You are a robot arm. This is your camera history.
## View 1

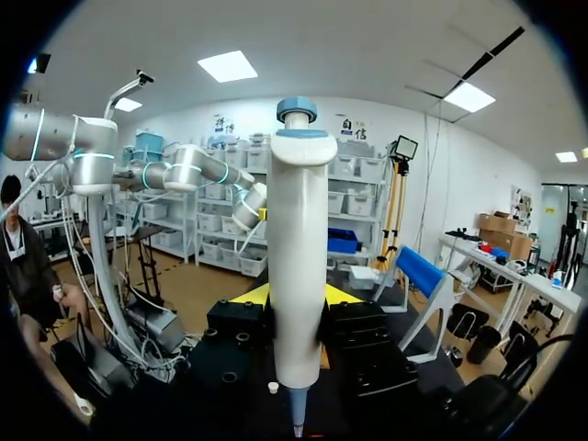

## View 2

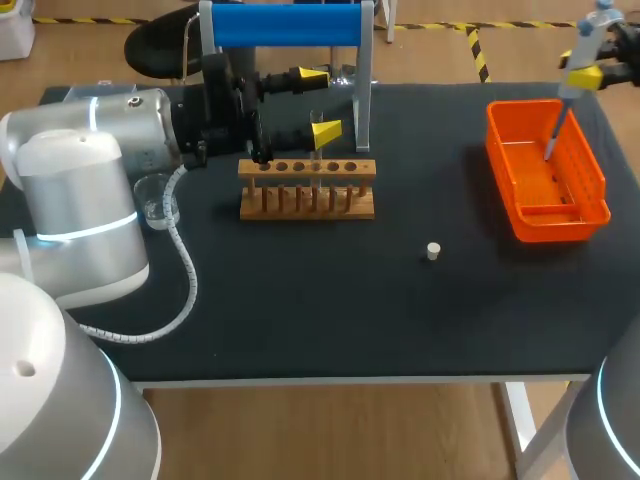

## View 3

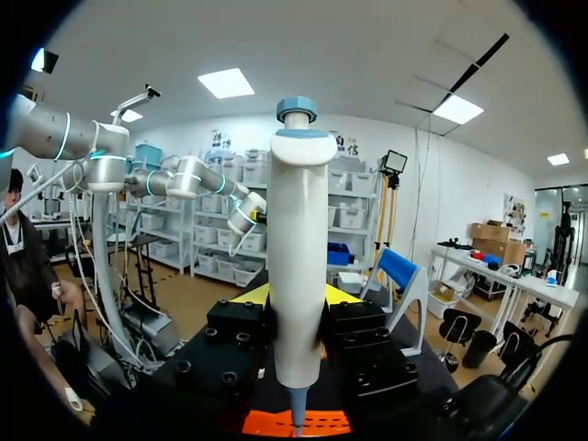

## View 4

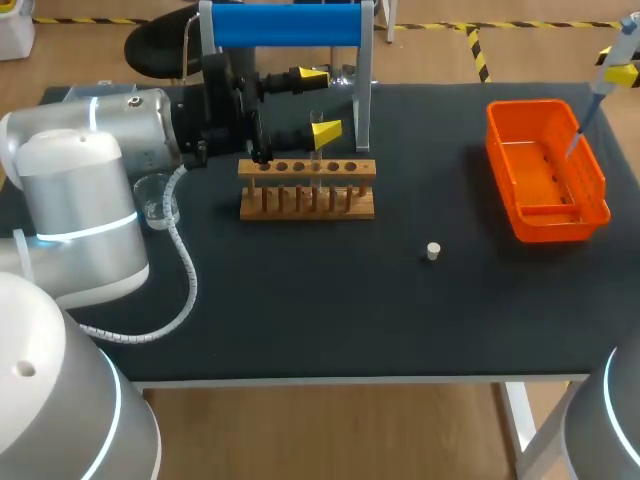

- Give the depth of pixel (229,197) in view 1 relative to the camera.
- 2.34 meters, roughly.
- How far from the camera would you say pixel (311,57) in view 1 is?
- 1.58 meters from the camera.
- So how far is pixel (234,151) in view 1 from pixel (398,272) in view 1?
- Around 2.82 meters.
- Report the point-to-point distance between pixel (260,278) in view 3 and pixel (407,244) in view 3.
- About 2.45 meters, straight-line.
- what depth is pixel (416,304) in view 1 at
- Somewhere near 1.85 meters.
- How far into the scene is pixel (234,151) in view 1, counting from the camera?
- The depth is 2.20 meters.
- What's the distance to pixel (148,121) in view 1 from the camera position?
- Around 2.96 meters.
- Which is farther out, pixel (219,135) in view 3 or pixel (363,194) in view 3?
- Pixel (219,135) in view 3 is deeper.
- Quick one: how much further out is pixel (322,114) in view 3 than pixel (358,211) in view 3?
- Roughly 0.65 meters.
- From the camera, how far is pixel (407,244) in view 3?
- The camera is 2.56 meters from pixel (407,244) in view 3.
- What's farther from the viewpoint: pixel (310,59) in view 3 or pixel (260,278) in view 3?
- That would be pixel (310,59) in view 3.
